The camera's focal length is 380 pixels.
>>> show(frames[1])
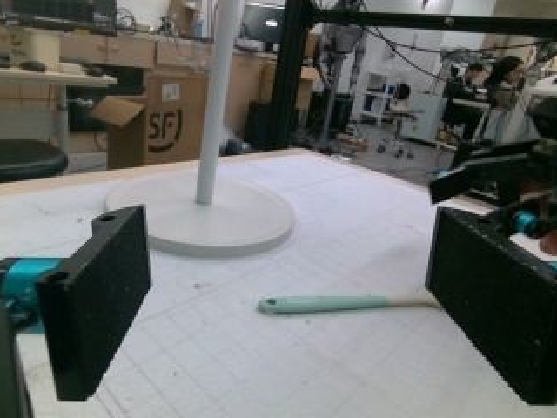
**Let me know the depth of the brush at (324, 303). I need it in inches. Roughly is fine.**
~12 in

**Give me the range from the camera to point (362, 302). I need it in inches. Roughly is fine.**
~12 in

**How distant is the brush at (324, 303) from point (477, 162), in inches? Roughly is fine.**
~7 in

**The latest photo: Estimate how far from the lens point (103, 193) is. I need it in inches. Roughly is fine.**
~17 in

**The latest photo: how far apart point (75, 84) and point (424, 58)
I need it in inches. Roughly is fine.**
~163 in

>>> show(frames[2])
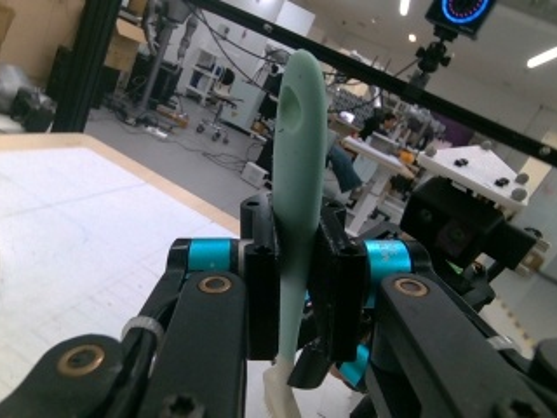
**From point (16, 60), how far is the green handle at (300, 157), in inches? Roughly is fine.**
~126 in

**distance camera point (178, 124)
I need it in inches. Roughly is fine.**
~144 in

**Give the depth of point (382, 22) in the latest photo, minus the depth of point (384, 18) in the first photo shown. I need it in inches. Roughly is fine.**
141 in

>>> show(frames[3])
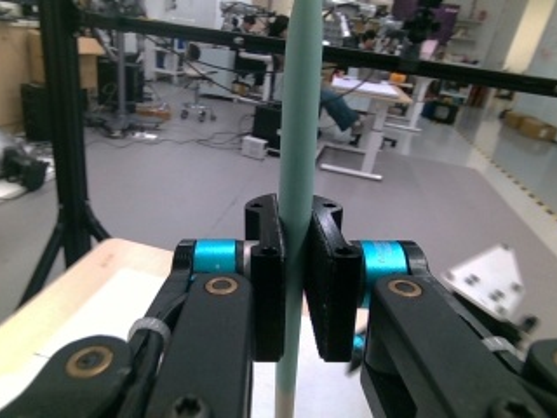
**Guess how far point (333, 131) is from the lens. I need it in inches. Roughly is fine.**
~158 in

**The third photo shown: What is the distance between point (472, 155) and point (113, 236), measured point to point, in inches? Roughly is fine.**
~157 in

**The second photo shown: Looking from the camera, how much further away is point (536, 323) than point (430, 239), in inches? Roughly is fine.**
~123 in

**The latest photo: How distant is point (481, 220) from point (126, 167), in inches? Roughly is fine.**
~97 in

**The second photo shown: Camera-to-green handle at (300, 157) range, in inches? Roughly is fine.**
~3 in

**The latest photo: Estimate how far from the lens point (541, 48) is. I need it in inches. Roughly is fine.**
~236 in

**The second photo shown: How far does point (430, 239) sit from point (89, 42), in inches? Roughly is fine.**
~54 in

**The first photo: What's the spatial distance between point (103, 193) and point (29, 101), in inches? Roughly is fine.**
~78 in

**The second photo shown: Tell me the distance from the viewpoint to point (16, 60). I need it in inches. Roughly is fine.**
~99 in

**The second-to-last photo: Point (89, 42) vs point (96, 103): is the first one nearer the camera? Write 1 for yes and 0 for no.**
1

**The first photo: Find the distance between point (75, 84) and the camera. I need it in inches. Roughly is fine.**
~56 in

